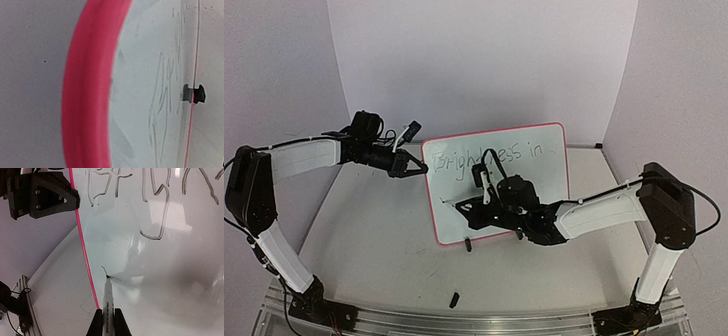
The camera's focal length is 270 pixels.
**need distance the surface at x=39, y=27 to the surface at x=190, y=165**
Approx. 29 centimetres.

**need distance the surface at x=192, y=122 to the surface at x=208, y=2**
Approx. 34 centimetres.

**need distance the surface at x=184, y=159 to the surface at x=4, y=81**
Approx. 26 centimetres.

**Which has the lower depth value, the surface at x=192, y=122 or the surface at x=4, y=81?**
The surface at x=4, y=81.

